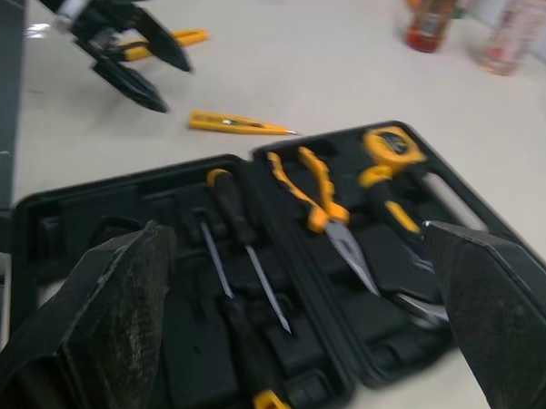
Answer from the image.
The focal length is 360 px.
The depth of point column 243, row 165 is 0.323 m.
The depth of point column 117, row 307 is 0.063 m.
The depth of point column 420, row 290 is 0.257 m.
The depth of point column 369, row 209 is 0.310 m.
